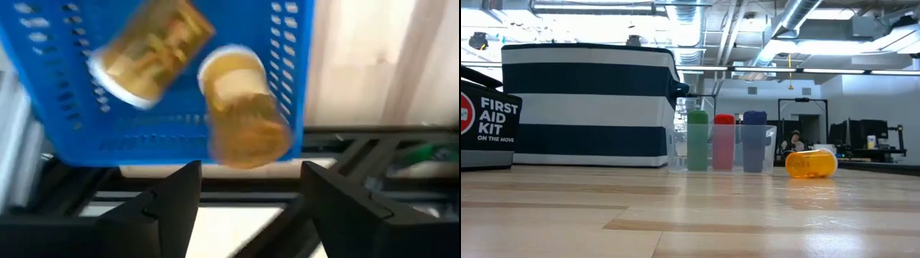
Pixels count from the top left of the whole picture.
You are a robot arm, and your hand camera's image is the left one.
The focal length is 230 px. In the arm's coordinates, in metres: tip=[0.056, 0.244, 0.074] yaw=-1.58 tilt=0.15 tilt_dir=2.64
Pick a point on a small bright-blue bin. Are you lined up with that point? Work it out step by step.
Small bright-blue bin: pixel (64, 114)
Spot straight below the gripper: (250, 101)
Error right in the picture: about -0.127 m
Error up in the picture: about 0.004 m
Picture right, in the arm's axes = (cos(yaw), sin(yaw)) = (cos(-1.58), sin(-1.58)) = (-0.009, -1.000)
Picture up, in the arm's axes = (-sin(yaw), cos(yaw)) = (1.000, -0.009)
Move = error right * picture right + error up * picture up = -0.127 * (-0.009, -1.000) + 0.004 * (1.000, -0.009) = (0.005, 0.127) m
Goal = tip + move = (0.056, 0.244) + (0.005, 0.127) = (0.061, 0.371) m
Distance to move = sqrt(0.005^2 + 0.127^2) = 0.127 m
Lined up (within 0.02 m)? 0.127 >= 0.02, so no
